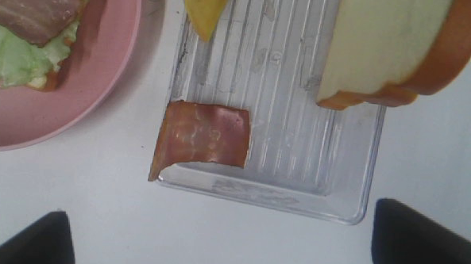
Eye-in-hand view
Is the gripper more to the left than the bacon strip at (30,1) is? No
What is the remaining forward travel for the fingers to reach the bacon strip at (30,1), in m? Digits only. 0.182
